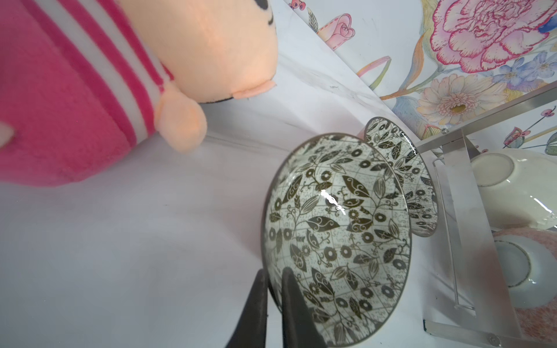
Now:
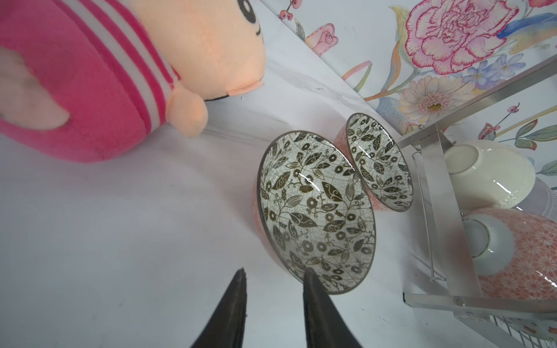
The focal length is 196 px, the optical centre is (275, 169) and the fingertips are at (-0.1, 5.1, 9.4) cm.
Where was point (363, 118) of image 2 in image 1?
[383, 123]
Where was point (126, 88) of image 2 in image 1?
[96, 94]
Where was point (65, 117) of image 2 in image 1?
[7, 134]
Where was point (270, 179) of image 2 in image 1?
[279, 194]
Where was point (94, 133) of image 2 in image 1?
[53, 154]
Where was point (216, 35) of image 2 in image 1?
[218, 23]
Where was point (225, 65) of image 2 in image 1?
[229, 61]
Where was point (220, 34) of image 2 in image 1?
[224, 21]
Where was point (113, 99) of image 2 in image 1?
[78, 108]
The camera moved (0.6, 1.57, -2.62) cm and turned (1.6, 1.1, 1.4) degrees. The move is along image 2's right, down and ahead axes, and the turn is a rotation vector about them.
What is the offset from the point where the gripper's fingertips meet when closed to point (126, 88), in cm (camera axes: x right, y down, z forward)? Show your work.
Same point in image 1: (96, 94)
Lens distortion: small
Without the rotation = (96, 94) rotated by (-1.6, -1.1, -1.4) degrees = (89, 103)
Shift in x = 89 - 126 = -37 px
Pixels from centre = 89 - 275 = -186 px
Depth = (focal length × move right - pixels from centre × move ahead) / shift = (196 × 0.6 - (-186) × (-2.62)) / (-37) = (117.6 - 487.32) / (-37) = -369.72 / (-37) = 10.0 cm
Right of the camera ≈ -7.7 cm
Down from the camera ≈ -3.8 cm
From the fingertips = (right, down, depth) - fingertips = (-7.7, -3.8, 10.0) - (-0.1, 5.1, 9.4) = (-7.6, -8.9, 0.6) cm
Between the fingers? no
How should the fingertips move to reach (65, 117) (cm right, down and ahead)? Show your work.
Same point in image 1: (7, 134)
Lens distortion: small
Without the rotation = (7, 134) rotated by (-1.6, -1.1, -1.4) degrees = (-4, 145)
Shift in x = -4 - 65 = -69 px
Pixels from centre = -4 - 275 = -279 px
Depth = (focal length × move right - pixels from centre × move ahead) / shift = (196 × 0.6 - (-279) × (-2.62)) / (-69) = (117.6 - 730.98) / (-69) = -613.38 / (-69) = 8.9 cm
Right of the camera ≈ -9.6 cm
Down from the camera ≈ -2.2 cm
From the fingertips = (right, down, depth) - fingertips = (-9.6, -2.2, 8.9) - (-0.1, 5.1, 9.4) = (-9.5, -7.3, -0.5) cm
Between the fingers? no
